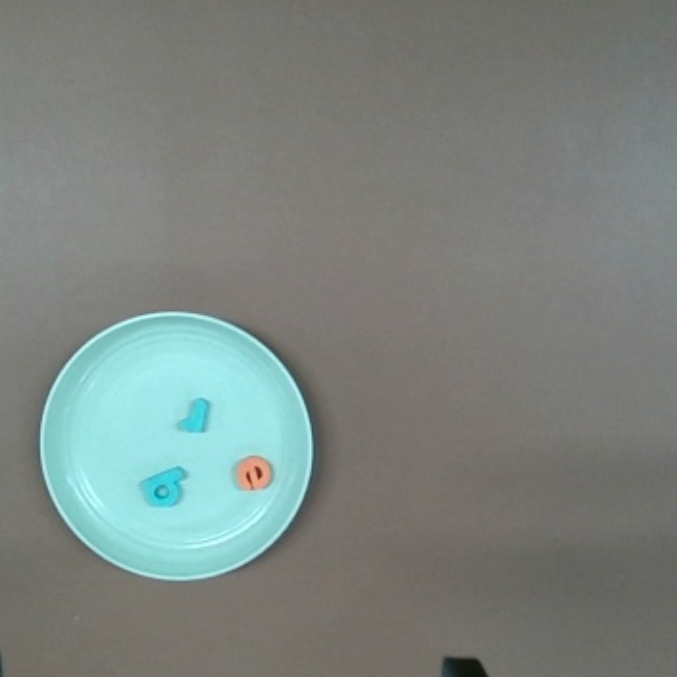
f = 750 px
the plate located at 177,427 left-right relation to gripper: left
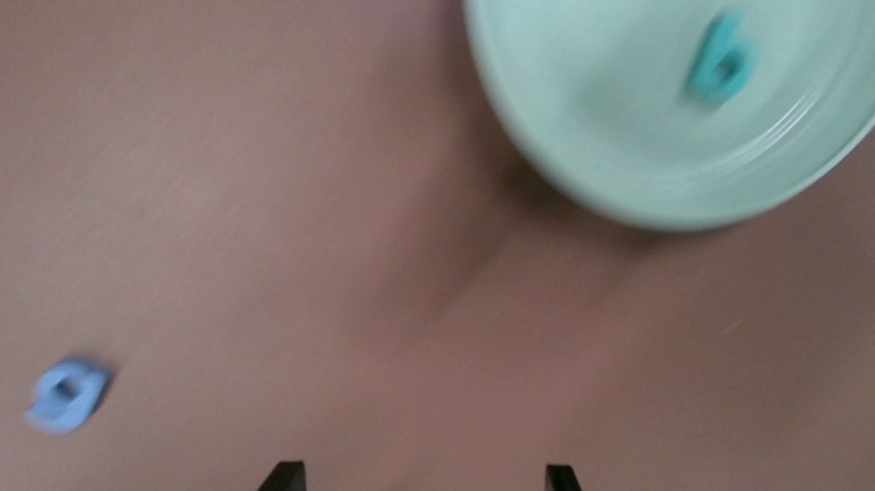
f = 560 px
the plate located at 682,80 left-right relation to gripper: right
